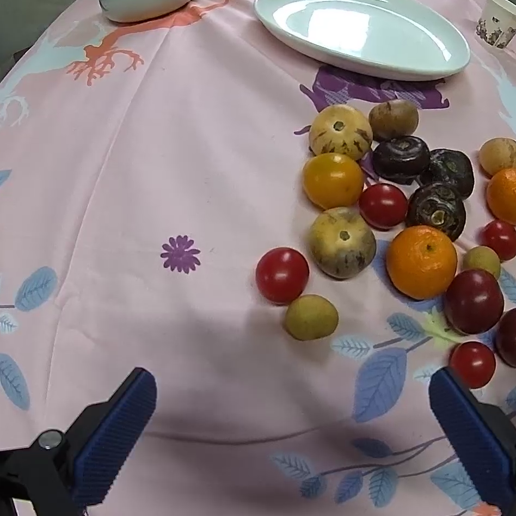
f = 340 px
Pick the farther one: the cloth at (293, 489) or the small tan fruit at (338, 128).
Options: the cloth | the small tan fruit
the small tan fruit
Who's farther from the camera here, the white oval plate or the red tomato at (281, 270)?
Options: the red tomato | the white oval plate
the white oval plate
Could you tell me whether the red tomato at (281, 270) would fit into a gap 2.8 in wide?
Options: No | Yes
Yes
